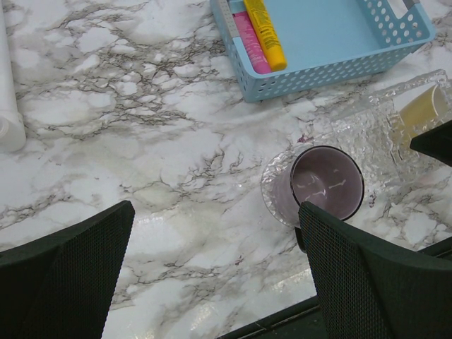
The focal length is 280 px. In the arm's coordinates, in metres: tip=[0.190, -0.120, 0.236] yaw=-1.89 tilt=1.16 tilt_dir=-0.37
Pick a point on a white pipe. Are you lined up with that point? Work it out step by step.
White pipe: at (11, 123)
Spot straight below the gripper: (200, 235)
Gap right in the image ≈ -0.233 m
Gap up in the image ≈ 0.126 m
Image right, in the arm's axes = (cos(yaw), sin(yaw)) = (cos(-1.89), sin(-1.89)) = (-0.314, -0.949)
Image up, in the arm's axes = (-sin(yaw), cos(yaw)) = (0.949, -0.314)
Move = gap right · image right + gap up · image up = -0.233 · (-0.314, -0.949) + 0.126 · (0.949, -0.314) = (0.193, 0.182) m
Goal = tip + move = (0.190, -0.120) + (0.193, 0.182) = (0.383, 0.062) m
Distance to move = √(0.193² + 0.182²) = 0.265 m
Lined up (within 0.02 m)? 0.265 ≥ 0.02, so no
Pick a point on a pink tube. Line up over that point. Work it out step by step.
Pink tube: at (259, 63)
Spot straight below the gripper: (200, 235)
Gap right in the image ≈ 0.077 m
Gap up in the image ≈ 0.247 m
Image right, in the arm's axes = (cos(yaw), sin(yaw)) = (cos(-1.89), sin(-1.89)) = (-0.314, -0.949)
Image up, in the arm's axes = (-sin(yaw), cos(yaw)) = (0.949, -0.314)
Move = gap right · image right + gap up · image up = 0.077 · (-0.314, -0.949) + 0.247 · (0.949, -0.314) = (0.210, -0.151) m
Goal = tip + move = (0.190, -0.120) + (0.210, -0.151) = (0.400, -0.271) m
Distance to move = √(0.210² + (-0.151)²) = 0.259 m
Lined up to begin with (within 0.02 m)? 0.259 ≥ 0.02, so no
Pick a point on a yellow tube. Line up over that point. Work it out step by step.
Yellow tube: at (259, 17)
Spot straight below the gripper: (200, 235)
Gap right in the image ≈ 0.080 m
Gap up in the image ≈ 0.333 m
Image right, in the arm's axes = (cos(yaw), sin(yaw)) = (cos(-1.89), sin(-1.89)) = (-0.314, -0.949)
Image up, in the arm's axes = (-sin(yaw), cos(yaw)) = (0.949, -0.314)
Move = gap right · image right + gap up · image up = 0.080 · (-0.314, -0.949) + 0.333 · (0.949, -0.314) = (0.291, -0.180) m
Goal = tip + move = (0.190, -0.120) + (0.291, -0.180) = (0.481, -0.300) m
Distance to move = √(0.291² + (-0.180)²) = 0.342 m
Lined up to begin with (within 0.02 m)? 0.342 ≥ 0.02, so no
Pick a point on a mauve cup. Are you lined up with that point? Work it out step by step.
Mauve cup: at (323, 176)
Spot straight below the gripper: (200, 235)
Gap right in the image ≈ 0.162 m
Gap up in the image ≈ 0.077 m
Image right, in the arm's axes = (cos(yaw), sin(yaw)) = (cos(-1.89), sin(-1.89)) = (-0.314, -0.949)
Image up, in the arm's axes = (-sin(yaw), cos(yaw)) = (0.949, -0.314)
Move = gap right · image right + gap up · image up = 0.162 · (-0.314, -0.949) + 0.077 · (0.949, -0.314) = (0.022, -0.178) m
Goal = tip + move = (0.190, -0.120) + (0.022, -0.178) = (0.212, -0.298) m
Distance to move = √(0.022² + (-0.178)²) = 0.179 m
Lined up (within 0.02 m)? 0.179 ≥ 0.02, so no
